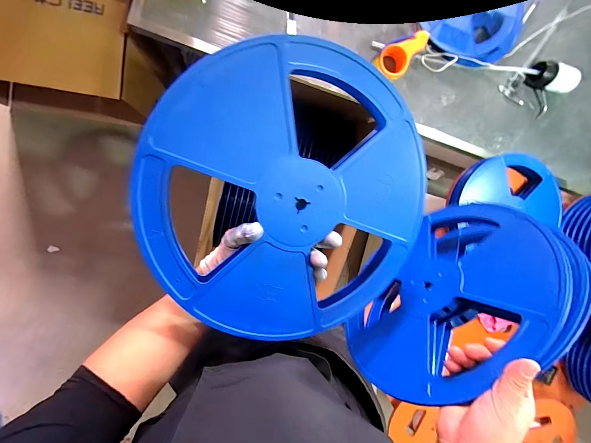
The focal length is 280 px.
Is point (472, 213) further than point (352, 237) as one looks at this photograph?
No

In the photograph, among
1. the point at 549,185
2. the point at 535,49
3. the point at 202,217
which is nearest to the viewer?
the point at 202,217

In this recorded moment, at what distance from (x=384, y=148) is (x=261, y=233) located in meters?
0.172

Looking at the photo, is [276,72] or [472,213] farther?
[472,213]

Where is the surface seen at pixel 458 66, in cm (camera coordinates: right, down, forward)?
(46.9, -44.5, 80.8)

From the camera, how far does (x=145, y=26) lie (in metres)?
0.716

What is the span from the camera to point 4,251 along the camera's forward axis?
3.449ft

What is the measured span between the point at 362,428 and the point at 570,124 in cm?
112.3

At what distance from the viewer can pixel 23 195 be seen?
1.048m

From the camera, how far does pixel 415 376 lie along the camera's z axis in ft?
1.169

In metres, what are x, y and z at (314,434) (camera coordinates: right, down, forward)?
(0.015, 0.170, 0.223)

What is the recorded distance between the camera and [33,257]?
3.526ft

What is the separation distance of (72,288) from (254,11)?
4.004 feet

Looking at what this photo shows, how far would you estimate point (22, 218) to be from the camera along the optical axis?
1057 millimetres

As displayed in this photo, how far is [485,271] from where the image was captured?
0.377 metres

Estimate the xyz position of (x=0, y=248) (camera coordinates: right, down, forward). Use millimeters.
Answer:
(-1105, 102, 1051)

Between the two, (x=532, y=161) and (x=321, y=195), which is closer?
(x=321, y=195)

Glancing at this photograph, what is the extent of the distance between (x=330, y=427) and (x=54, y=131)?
1325 mm

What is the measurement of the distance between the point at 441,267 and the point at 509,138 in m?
0.703

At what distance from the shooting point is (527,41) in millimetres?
860

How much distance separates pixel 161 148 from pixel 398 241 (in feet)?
0.951

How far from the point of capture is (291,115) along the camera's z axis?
28.8 cm

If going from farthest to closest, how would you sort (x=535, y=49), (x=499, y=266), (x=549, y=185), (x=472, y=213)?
(x=535, y=49), (x=549, y=185), (x=472, y=213), (x=499, y=266)
